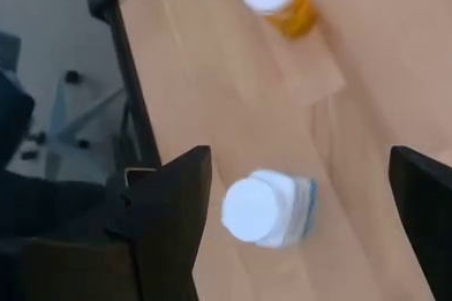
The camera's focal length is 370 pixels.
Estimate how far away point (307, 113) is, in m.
0.321
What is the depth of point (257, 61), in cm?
35.3
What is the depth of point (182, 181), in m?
0.080
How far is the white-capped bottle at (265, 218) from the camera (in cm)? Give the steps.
True size ≈ 4.9 cm
Endpoints: (259, 244), (277, 172)
Size in the image = √((277 - 259)² + (244 - 172)²) = 74 px
Distance from the camera = focal length × true size / size in the image = 370 × 4.9 / 74 = 24.5 cm
